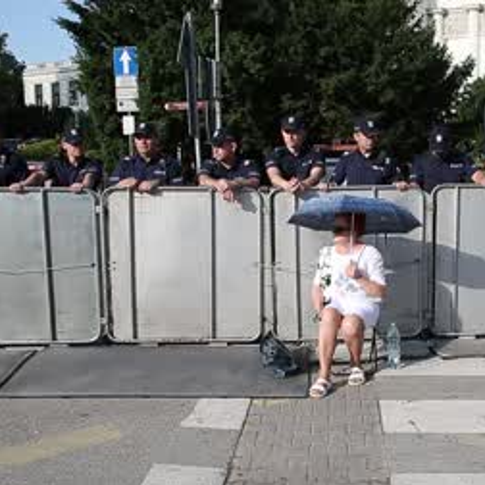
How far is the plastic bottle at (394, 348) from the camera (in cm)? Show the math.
Edges: (393, 322), (394, 368)
Physical size ≈ 37.0 cm
Size in pixels = √((394 − 393)² + (368 − 322)²) = 46 px
Focal length ≈ 840 px
Depth = focal length × physical size / size in pixels = 840 × 37.0 / 46 = 675.7 cm
